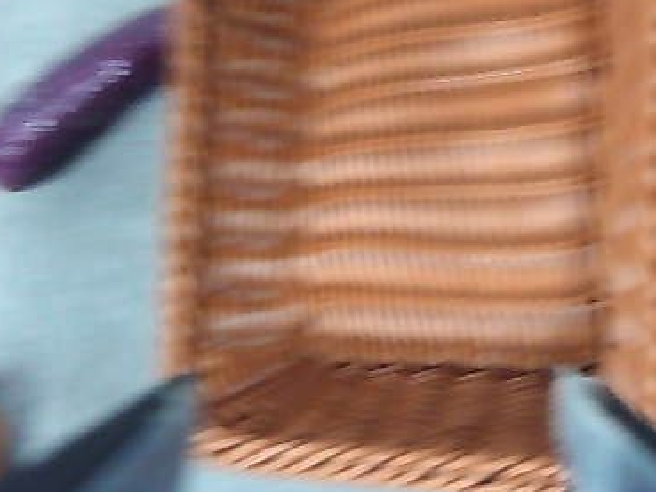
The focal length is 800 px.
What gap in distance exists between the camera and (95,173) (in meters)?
0.420

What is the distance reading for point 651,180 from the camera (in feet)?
0.755

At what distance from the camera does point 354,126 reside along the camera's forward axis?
1.113 ft

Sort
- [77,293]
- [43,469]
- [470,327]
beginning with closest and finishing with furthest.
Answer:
[43,469] → [470,327] → [77,293]

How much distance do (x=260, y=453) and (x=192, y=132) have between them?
12.0 centimetres

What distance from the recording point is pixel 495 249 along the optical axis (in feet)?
1.013

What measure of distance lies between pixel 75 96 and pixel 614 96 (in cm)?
24.5

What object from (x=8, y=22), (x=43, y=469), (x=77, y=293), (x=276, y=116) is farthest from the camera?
(x=8, y=22)

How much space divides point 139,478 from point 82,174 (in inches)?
13.61

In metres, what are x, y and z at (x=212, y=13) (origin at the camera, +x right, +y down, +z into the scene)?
(-0.044, -0.089, 0.310)

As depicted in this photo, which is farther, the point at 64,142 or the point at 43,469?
the point at 64,142

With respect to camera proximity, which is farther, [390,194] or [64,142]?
[64,142]

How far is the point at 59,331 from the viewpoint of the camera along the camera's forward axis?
42.4cm

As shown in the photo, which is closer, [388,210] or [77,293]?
[388,210]

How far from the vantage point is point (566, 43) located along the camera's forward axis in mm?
298

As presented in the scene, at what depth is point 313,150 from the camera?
347 mm

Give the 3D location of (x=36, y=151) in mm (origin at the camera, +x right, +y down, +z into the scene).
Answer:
(-140, -46, 401)

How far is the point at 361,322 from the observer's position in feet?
1.098

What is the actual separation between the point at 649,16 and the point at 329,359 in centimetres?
18.4

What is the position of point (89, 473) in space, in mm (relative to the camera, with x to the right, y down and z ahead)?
(-27, 26, 94)

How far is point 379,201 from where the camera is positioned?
33.3 centimetres

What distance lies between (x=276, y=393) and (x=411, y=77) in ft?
0.457

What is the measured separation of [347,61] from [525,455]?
0.598 feet
